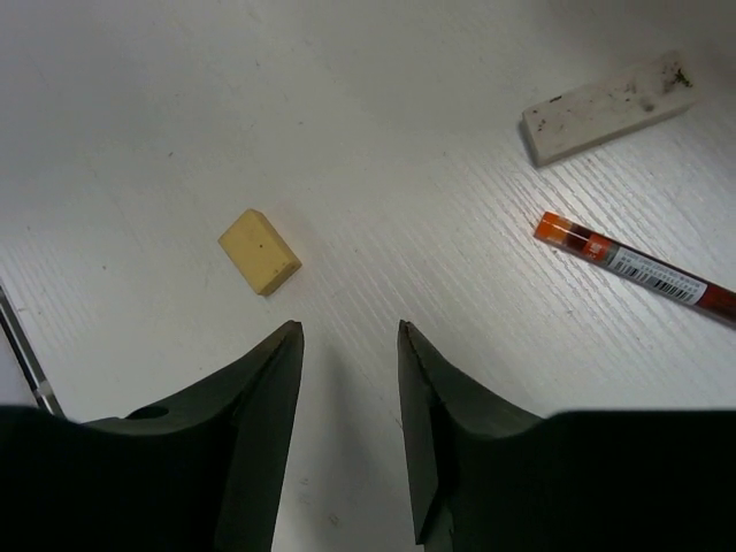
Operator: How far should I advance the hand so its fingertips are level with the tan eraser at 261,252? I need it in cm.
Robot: Approx. 5.1 cm
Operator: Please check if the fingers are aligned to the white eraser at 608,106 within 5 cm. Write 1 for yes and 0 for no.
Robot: 0
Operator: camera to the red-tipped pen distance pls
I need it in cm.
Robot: Approx. 15.7 cm
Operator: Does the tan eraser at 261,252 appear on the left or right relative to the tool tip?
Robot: Left
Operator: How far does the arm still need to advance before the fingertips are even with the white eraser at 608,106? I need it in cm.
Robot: Approx. 6.7 cm
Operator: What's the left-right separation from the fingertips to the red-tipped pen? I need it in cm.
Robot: 10.1 cm to the right
